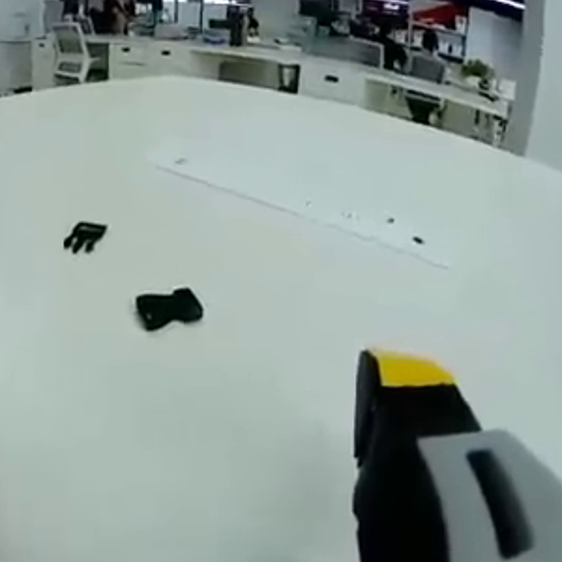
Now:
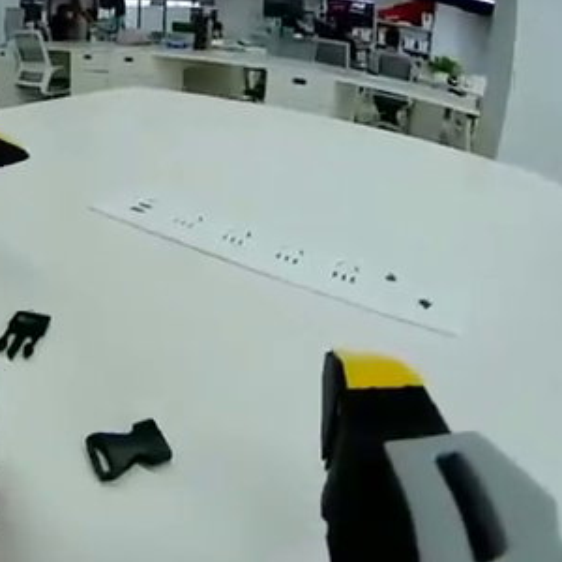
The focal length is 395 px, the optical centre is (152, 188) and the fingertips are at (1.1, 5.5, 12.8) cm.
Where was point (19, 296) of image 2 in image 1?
[75, 217]
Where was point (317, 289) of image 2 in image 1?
[334, 226]
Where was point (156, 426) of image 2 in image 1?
[192, 292]
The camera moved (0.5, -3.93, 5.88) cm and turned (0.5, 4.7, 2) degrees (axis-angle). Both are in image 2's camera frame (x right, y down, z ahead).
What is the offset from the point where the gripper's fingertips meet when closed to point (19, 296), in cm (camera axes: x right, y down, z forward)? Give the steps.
In image 1: (75, 217)
Lens distortion: too large to triangulate
Depth ≈ 22.1 cm
Right of the camera ≈ -8.0 cm
Down from the camera ≈ 6.5 cm
Offset = (right, down, depth) − fingertips = (-8.0, 6.5, 22.1) − (1.1, 5.5, 12.8) = (-9.1, 1.0, 9.3) cm
Between the fingers? no
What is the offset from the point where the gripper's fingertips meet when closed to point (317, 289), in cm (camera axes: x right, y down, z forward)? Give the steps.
In image 1: (334, 226)
Lens distortion: too large to triangulate
Depth ≈ 23.3 cm
Right of the camera ≈ 10.6 cm
Down from the camera ≈ 6.5 cm
Offset = (right, down, depth) − fingertips = (10.6, 6.5, 23.3) − (1.1, 5.5, 12.8) = (9.5, 1.0, 10.5) cm
Between the fingers? no
